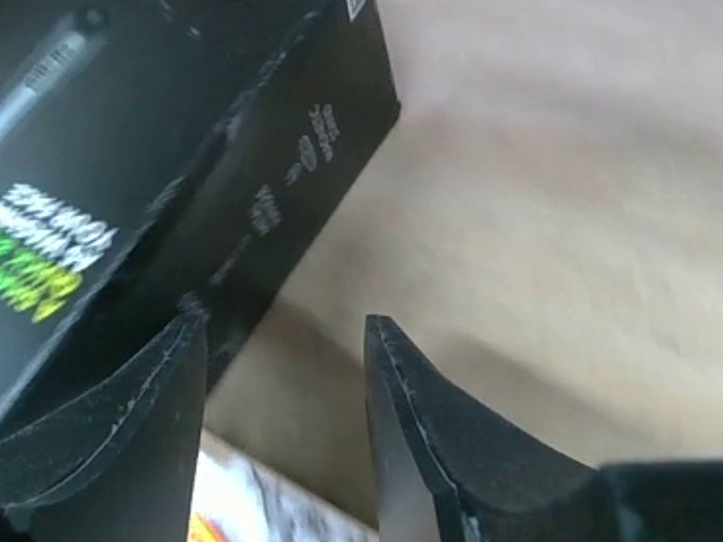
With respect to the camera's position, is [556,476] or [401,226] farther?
[401,226]

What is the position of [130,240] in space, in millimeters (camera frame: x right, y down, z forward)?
(-40, -5, 133)

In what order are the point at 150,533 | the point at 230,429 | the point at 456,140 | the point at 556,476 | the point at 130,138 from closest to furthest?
the point at 556,476
the point at 150,533
the point at 130,138
the point at 230,429
the point at 456,140

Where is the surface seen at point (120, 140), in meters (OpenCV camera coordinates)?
(-0.046, -0.025, 0.144)

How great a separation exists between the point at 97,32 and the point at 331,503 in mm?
110

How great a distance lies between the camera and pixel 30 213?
5.53 inches

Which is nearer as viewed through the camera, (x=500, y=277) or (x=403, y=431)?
(x=403, y=431)

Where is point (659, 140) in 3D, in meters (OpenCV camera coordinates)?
(0.066, -0.029, 0.175)

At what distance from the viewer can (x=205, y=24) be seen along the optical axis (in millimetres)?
154

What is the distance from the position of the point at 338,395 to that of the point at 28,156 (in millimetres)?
80

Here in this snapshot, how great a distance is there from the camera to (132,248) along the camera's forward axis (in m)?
0.132

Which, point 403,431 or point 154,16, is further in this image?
point 154,16

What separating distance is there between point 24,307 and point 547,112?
12.5 cm

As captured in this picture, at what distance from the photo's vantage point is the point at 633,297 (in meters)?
0.159

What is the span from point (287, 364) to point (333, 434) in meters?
0.020

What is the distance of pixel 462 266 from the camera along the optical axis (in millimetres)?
172

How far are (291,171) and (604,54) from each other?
0.277 ft

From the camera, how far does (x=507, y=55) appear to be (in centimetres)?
19.7

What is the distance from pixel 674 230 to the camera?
164mm

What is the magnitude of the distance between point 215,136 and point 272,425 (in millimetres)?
63

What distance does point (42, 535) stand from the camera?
2.39 inches

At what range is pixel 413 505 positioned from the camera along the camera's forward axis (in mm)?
81

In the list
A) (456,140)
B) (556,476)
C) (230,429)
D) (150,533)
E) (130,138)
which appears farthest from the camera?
(456,140)
